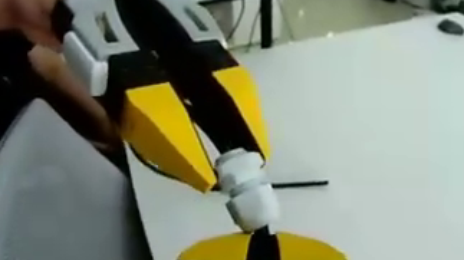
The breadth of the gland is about 0.7in.
